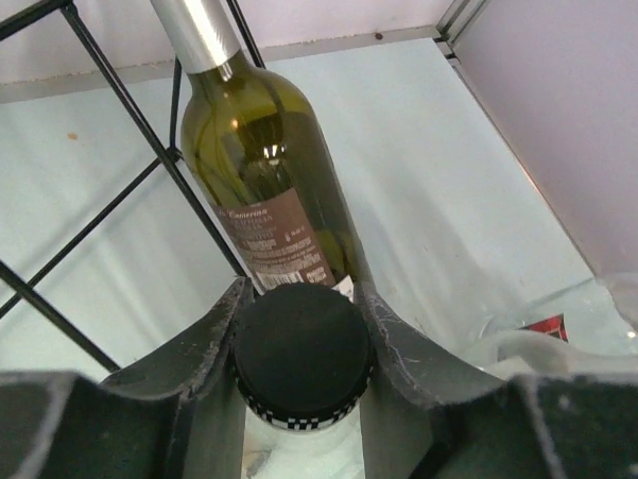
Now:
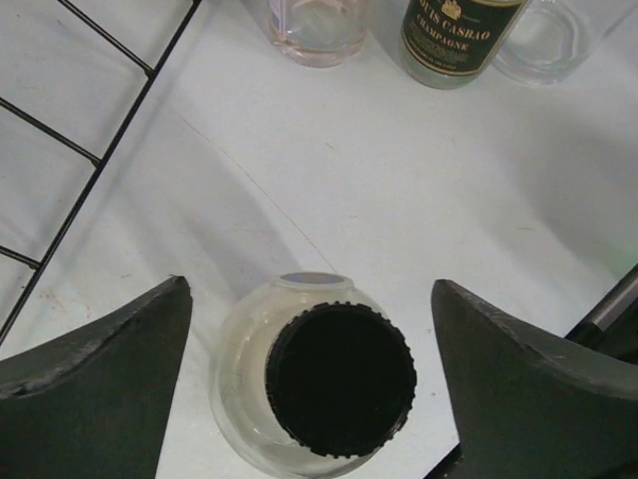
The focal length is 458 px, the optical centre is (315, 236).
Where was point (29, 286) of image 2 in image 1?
out of view
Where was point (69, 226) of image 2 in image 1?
out of view
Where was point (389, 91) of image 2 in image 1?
out of view
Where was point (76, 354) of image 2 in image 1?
on the gripper
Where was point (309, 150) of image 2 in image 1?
out of view
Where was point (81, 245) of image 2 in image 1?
out of view
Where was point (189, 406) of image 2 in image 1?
out of view
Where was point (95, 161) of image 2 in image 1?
out of view
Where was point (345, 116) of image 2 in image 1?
out of view
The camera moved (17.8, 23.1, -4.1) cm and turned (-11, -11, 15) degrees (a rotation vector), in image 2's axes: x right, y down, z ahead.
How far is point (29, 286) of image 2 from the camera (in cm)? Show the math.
Match in image 1: out of view, so can't triangulate
Depth ≈ 32.7 cm
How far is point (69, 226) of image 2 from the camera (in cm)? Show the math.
Match in image 1: out of view, so can't triangulate
Depth ≈ 34.3 cm
